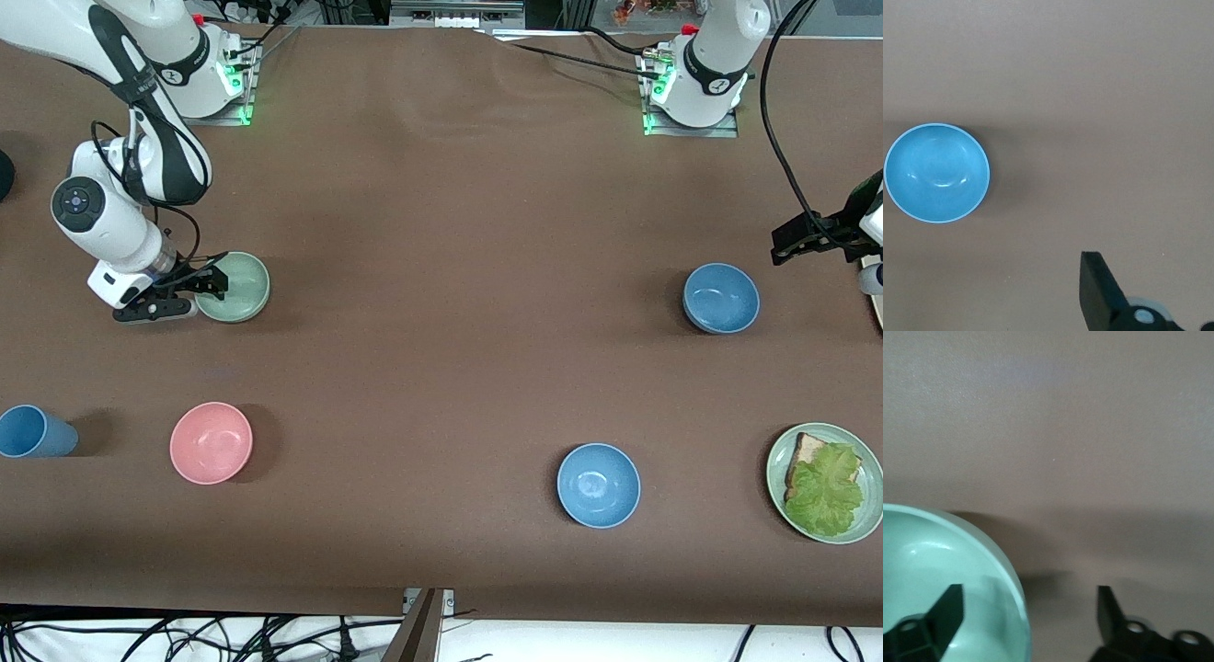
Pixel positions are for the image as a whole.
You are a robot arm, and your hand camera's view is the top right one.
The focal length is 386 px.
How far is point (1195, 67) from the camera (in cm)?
52.7
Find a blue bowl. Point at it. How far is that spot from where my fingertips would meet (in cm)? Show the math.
Where the fingertips would meet: pixel (969, 259), depth: about 16.4 cm
Blue bowl: pixel (936, 171), depth: about 53.3 cm
Forward = object depth - fingertip depth = 53.3 - 16.4 = 36.9 cm
Right of the fingertips: about -6.9 cm
Down from the fingertips: about 1.8 cm
Distance = sqrt(forward^2 + right^2 + down^2) = sqrt(36.9^2 + (-6.9)^2 + 1.8^2) = 37.6 cm
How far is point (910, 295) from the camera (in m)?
0.58
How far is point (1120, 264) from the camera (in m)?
0.58
